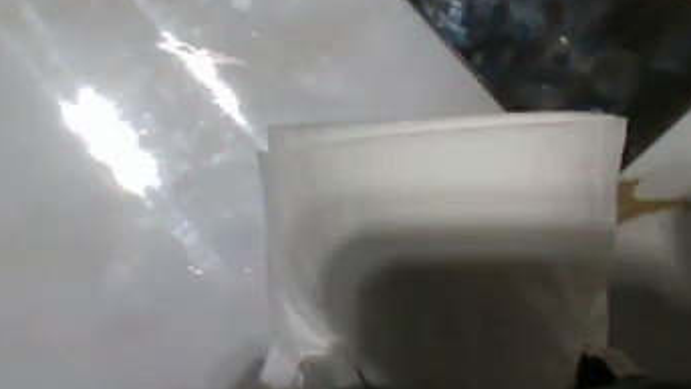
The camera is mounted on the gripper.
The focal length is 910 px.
How far off is the surface at (x=240, y=269) from whoever took this picture?

Approximately 310 mm.

How far into the scene is the surface at (x=31, y=345), counting from the camera?

Around 309 mm.

How far does the surface at (x=184, y=47) sit from the surface at (x=679, y=152)?

Somewhere around 169 mm.

How far away does the surface at (x=144, y=357) sit from the point where this was shot?

Close to 310 mm.

Check whether the distance from the camera to the surface at (x=184, y=47) is below 100 mm. Reply YES or NO.

NO

I'd like the distance from the camera to the surface at (x=679, y=152).

Looks like 307 mm.

Depth to the surface at (x=426, y=75), please.

Somewhere near 307 mm.

